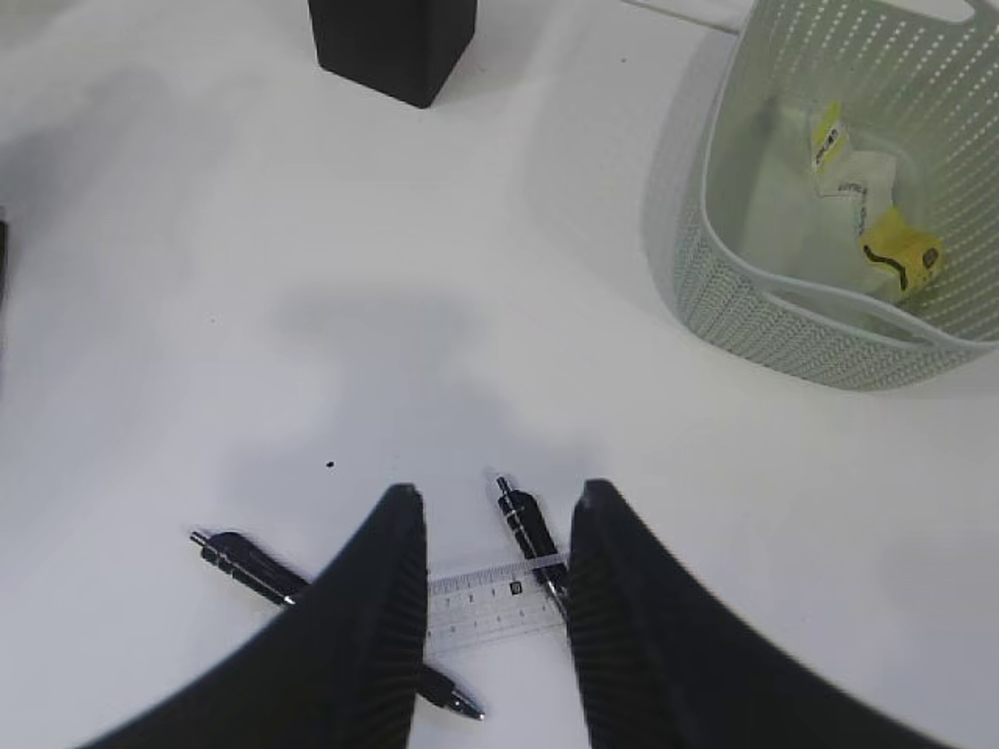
Would a gripper starting at the right edge of the image have more or less risk of hitting the basket near [913, 77] than one at the left edge?
more

Swinging the camera left or right would put the basket near [913, 77] farther from the centre of view. Which is it?
left

